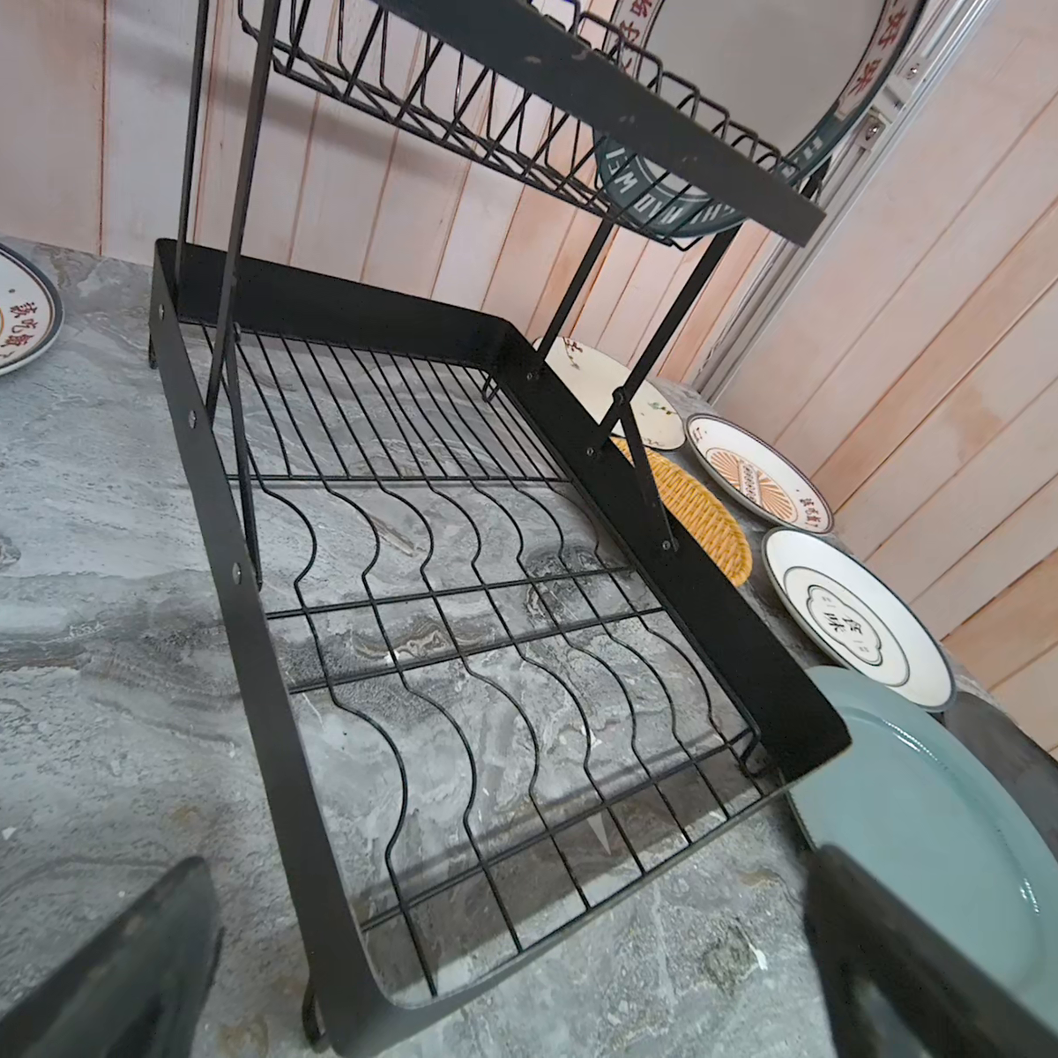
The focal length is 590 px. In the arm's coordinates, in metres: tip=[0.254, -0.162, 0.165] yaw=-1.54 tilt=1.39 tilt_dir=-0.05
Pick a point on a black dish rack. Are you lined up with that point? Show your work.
Black dish rack: at (540, 703)
Spot straight below the gripper: below the image
Gap right in the image ~ 0.087 m
Gap up in the image ~ 0.168 m
Image right, in the arm's axes = (cos(yaw), sin(yaw)) = (cos(-1.54), sin(-1.54)) = (0.031, -1.000)
Image up, in the arm's axes = (-sin(yaw), cos(yaw)) = (1.000, 0.031)
Move = gap right * image right + gap up * image up = 0.087 * (0.031, -1.000) + 0.168 * (1.000, 0.031) = (0.171, -0.082) m
Target = tip + move = (0.254, -0.162) + (0.171, -0.082) = (0.425, -0.244) m
Distance to move = sqrt(0.171**2 + (-0.082)**2) = 0.190 m
Lined up (within 0.02 m)? 0.190 >= 0.02, so no
